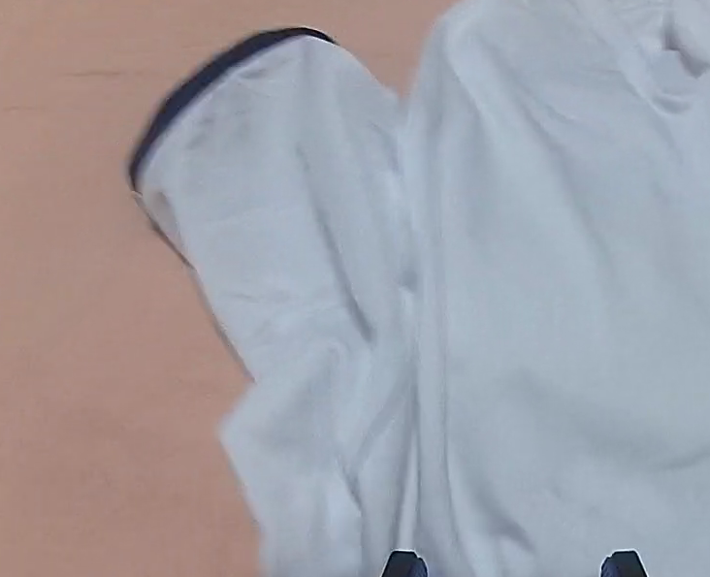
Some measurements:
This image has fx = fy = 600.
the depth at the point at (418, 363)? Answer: 15.1 cm
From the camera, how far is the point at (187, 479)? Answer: 15.8 cm
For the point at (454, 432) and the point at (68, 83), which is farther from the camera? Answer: the point at (68, 83)
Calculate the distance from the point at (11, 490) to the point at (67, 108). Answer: 15.7 cm
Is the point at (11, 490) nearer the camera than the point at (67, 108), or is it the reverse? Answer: the point at (11, 490)
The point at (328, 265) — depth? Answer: 17.0 cm
